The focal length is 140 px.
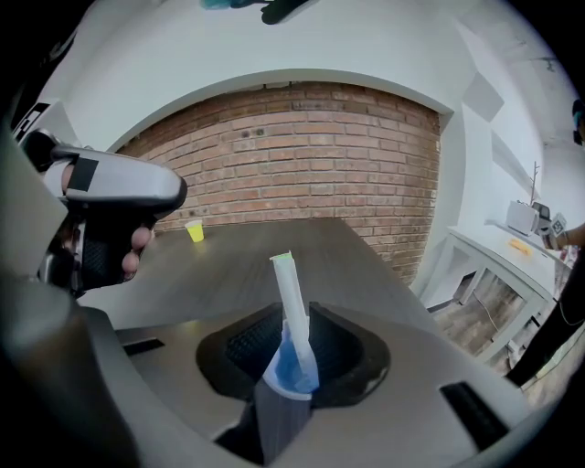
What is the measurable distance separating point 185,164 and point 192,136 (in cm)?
15.6

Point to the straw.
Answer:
(289, 292)

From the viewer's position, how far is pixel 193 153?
574 mm

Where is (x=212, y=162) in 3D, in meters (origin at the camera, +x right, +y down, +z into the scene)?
(-0.399, -0.366, 0.596)

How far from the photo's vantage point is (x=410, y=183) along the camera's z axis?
61.1 cm

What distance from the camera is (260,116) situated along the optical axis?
518 mm

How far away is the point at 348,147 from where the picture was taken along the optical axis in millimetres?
566

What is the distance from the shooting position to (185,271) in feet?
1.098

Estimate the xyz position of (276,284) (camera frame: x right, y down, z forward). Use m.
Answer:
(-0.033, 0.108, 0.288)

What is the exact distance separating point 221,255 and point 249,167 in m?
0.435

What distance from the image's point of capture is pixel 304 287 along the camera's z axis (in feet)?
0.902

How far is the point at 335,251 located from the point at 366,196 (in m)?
0.438

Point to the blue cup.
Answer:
[291,370]

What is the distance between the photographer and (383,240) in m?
0.743

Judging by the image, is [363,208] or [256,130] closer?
[256,130]

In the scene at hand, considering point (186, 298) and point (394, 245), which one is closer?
point (186, 298)

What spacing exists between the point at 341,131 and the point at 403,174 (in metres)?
0.408

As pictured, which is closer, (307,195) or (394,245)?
(307,195)

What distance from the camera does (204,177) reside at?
0.625 meters
